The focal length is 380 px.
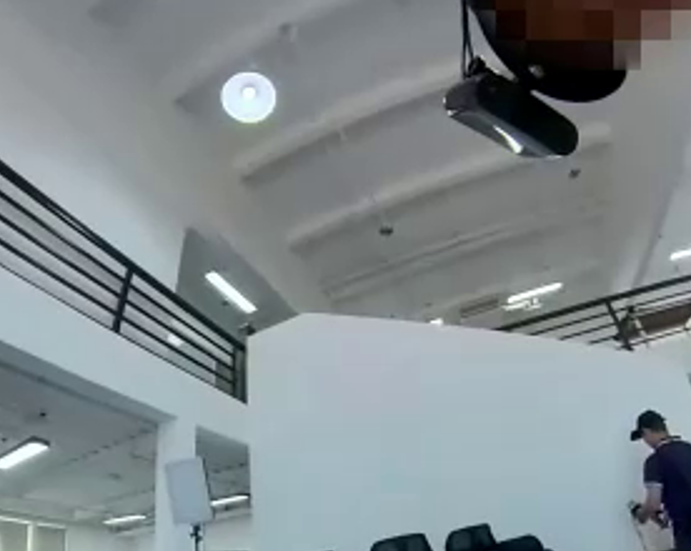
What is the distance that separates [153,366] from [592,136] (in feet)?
22.537

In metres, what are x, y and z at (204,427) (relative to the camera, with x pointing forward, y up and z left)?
(3.076, -1.264, 1.284)

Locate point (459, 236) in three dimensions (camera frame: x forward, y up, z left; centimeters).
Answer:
(710.2, 78.0, -207.5)

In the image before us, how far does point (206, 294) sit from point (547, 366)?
5414 millimetres

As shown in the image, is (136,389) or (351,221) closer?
(136,389)

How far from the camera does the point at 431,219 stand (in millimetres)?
6789

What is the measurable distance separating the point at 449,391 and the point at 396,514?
1120mm

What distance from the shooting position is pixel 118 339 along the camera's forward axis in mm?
2669

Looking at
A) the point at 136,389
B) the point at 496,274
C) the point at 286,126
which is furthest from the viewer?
the point at 496,274

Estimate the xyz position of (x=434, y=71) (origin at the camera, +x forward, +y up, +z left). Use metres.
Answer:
(5.186, 2.815, -1.122)

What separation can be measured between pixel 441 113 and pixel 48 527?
9229mm

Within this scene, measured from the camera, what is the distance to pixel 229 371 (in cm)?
430.0

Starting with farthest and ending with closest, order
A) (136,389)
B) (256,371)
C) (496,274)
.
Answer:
(496,274), (256,371), (136,389)

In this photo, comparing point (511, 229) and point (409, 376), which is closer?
point (409, 376)

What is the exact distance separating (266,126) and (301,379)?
368.9cm

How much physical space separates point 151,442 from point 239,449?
0.983m

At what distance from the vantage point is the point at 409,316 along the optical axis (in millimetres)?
8473

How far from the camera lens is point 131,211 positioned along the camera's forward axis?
3.810 metres

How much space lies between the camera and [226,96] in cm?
381.7

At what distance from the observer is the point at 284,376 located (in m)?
3.769

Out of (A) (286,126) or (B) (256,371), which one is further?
(A) (286,126)

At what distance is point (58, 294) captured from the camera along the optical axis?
257.9 centimetres

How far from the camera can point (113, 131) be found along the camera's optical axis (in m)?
3.907
